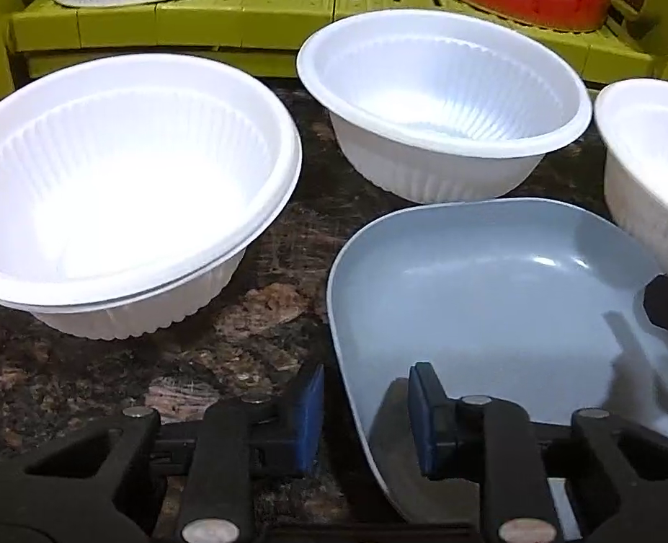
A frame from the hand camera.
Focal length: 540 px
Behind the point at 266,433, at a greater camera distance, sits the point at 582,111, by 9.9 cm.
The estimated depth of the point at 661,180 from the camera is 23.7 cm.
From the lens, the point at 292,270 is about 21.2 cm away.
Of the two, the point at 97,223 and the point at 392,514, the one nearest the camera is the point at 392,514.
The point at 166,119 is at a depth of 20.1 cm.
